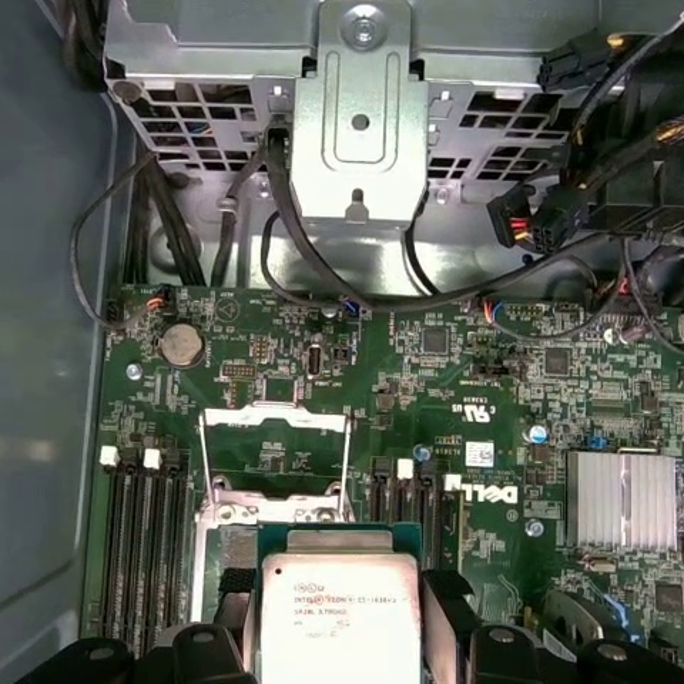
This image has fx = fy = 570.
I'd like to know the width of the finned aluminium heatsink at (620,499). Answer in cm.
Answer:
approx. 4.8 cm
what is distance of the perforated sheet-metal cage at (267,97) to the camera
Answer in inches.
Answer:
approx. 8.7 in
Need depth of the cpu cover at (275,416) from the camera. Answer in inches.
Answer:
approx. 10.8 in
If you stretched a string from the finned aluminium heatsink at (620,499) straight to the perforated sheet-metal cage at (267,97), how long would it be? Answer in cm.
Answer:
approx. 22.9 cm
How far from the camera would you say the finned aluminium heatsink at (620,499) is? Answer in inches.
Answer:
approx. 9.8 in
